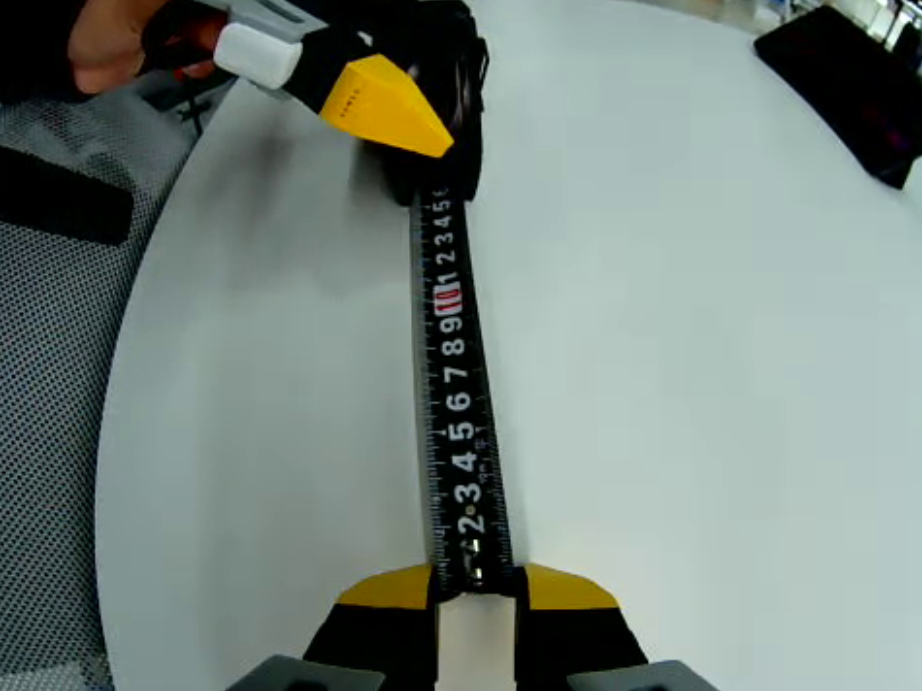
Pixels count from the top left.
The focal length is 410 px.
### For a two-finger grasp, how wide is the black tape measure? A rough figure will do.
2cm

